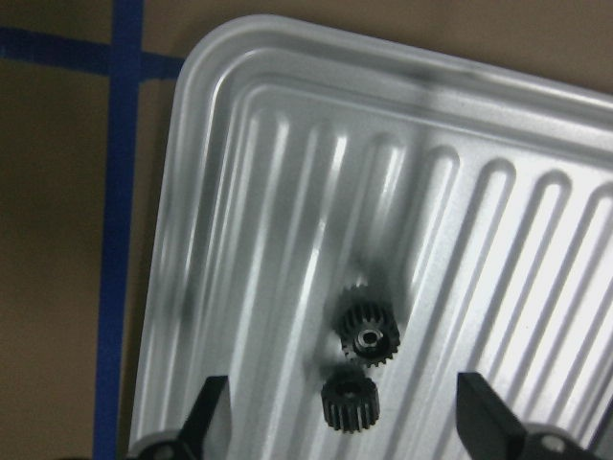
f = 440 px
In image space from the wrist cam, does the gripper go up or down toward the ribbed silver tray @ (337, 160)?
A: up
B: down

A: up

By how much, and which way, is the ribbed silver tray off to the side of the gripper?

Left by 0.002 m.

